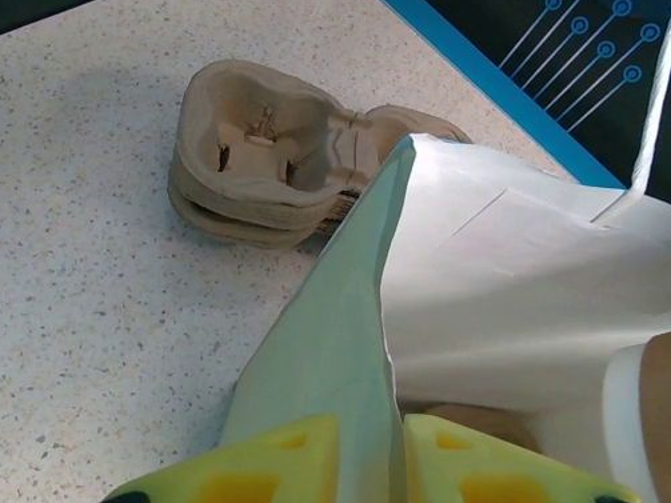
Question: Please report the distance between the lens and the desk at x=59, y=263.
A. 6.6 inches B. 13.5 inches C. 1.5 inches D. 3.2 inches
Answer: B. 13.5 inches

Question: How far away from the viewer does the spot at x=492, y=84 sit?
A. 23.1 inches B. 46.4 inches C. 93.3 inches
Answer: A. 23.1 inches

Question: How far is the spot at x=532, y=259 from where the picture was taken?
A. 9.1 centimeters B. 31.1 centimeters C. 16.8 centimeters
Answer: C. 16.8 centimeters

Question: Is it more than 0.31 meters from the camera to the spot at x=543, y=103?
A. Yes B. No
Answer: A. Yes

